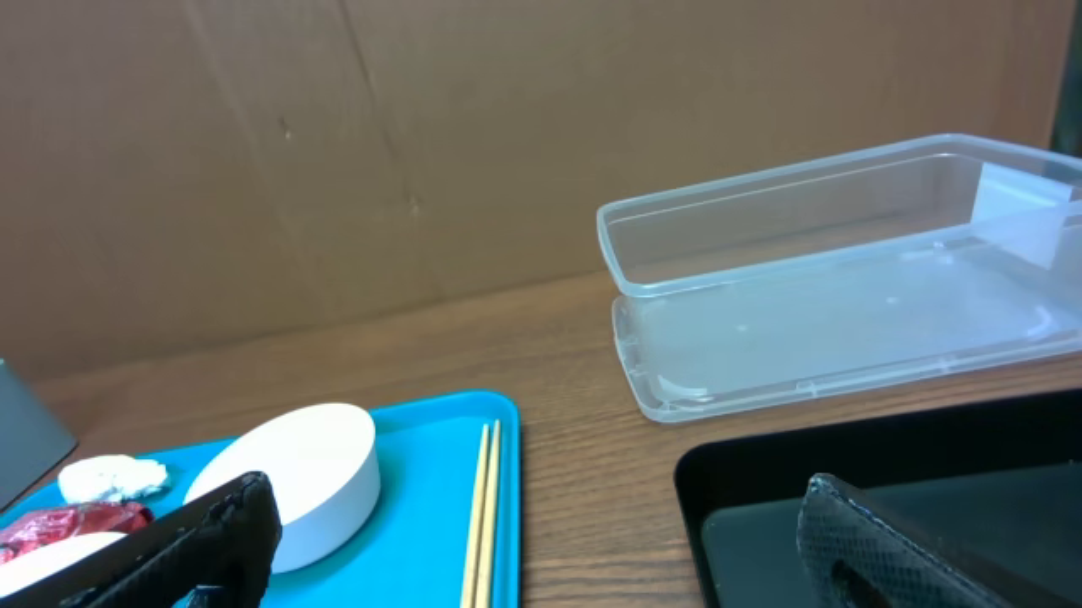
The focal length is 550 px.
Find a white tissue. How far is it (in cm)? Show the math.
Pixel: (114, 478)
Endpoints: (58, 480), (166, 475)
Span in pixels = √((166 − 58)² + (480 − 475)²) = 108 px
True span ≈ 8.6 cm
Distance = focal length × true span ÷ span in pixels = 550 × 8.6 ÷ 108 = 43.8 cm
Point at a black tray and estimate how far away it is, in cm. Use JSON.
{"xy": [1016, 436], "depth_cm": 28.0}
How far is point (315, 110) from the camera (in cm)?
55.6
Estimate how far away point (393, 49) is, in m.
0.530
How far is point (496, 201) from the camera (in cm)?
60.3
